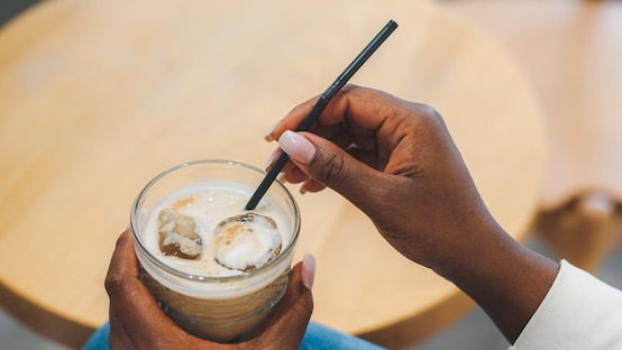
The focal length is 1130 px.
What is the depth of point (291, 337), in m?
0.568
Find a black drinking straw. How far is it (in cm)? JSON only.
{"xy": [322, 106], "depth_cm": 58.2}
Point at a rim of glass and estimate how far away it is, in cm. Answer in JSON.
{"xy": [201, 276], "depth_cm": 53.2}
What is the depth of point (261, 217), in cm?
58.1
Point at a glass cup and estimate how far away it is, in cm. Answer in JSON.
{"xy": [225, 288], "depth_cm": 54.0}
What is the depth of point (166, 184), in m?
0.590
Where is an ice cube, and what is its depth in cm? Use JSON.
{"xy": [246, 241], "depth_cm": 56.3}
